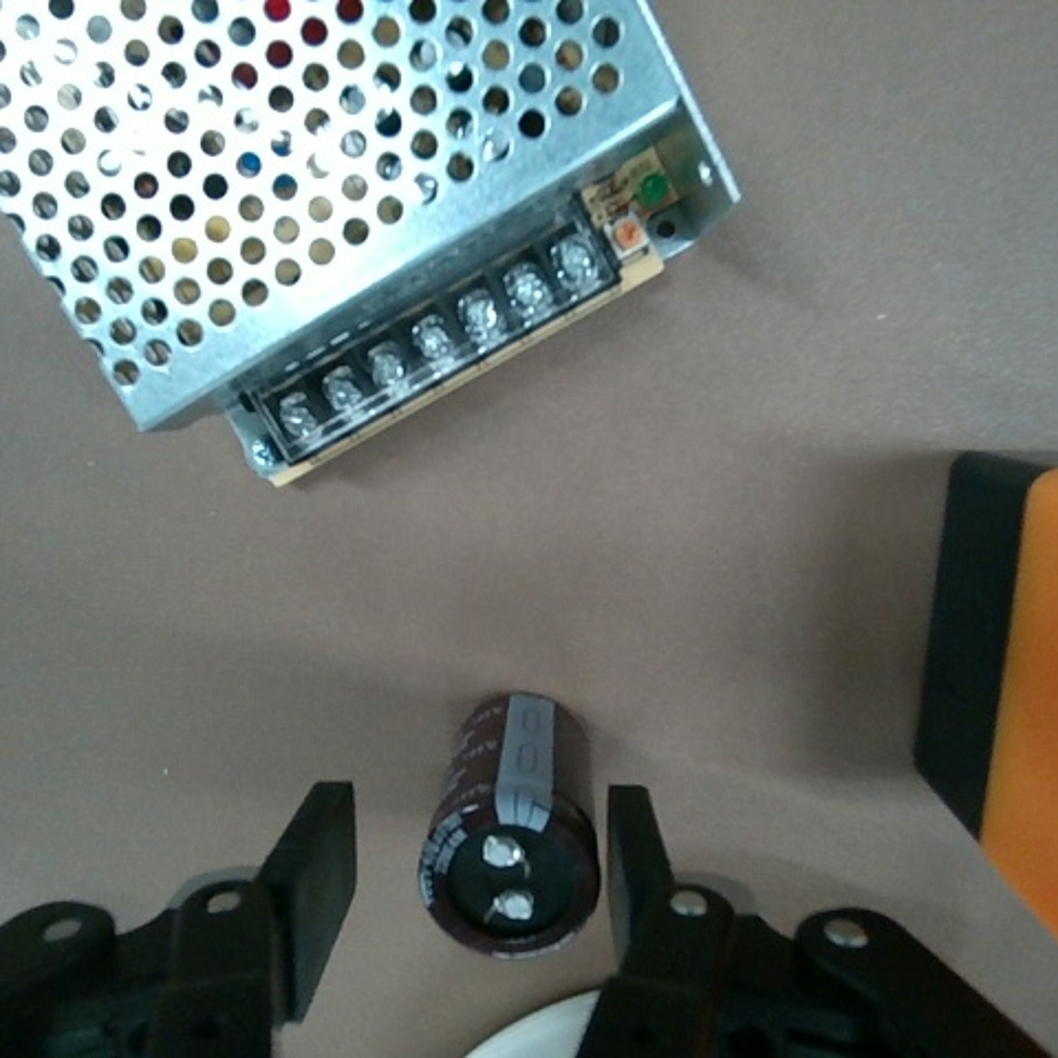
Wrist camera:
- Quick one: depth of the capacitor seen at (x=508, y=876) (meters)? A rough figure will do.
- 0.13 meters
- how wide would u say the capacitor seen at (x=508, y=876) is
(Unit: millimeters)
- 26 millimeters
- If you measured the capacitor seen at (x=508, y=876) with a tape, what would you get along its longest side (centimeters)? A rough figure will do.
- 5 centimeters
